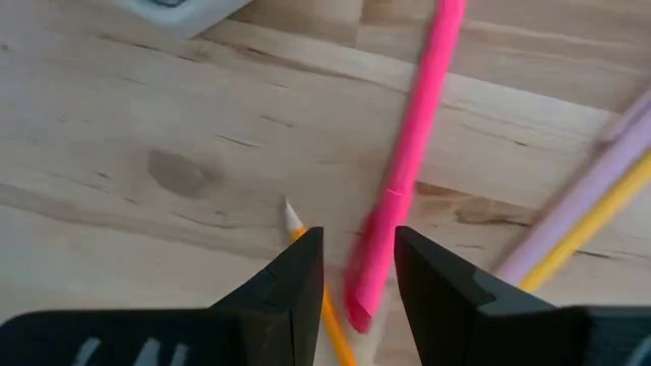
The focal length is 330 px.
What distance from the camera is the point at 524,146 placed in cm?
13.0

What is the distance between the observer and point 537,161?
0.131m

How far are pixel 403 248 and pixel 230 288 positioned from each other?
0.090 m

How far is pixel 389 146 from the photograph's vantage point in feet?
0.437

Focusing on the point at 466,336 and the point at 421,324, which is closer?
the point at 466,336

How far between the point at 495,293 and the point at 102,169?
0.507 feet

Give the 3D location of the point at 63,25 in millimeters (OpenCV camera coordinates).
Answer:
(-107, -63, 130)

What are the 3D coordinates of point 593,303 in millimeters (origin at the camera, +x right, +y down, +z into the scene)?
(113, 52, 141)

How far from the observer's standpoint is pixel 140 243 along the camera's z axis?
0.146 meters

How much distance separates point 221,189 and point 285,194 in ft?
0.090

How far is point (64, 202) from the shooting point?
0.145 meters

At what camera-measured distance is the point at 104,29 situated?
130mm

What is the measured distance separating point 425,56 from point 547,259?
97mm

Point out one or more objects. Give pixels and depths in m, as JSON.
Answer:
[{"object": "orange wooden pencil", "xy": [334, 327], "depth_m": 0.148}, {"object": "bright pink plastic pen", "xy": [413, 153], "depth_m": 0.132}]

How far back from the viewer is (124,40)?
0.130 metres

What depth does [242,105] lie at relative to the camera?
0.133m

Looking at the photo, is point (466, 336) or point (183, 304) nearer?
point (466, 336)

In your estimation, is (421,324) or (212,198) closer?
(421,324)
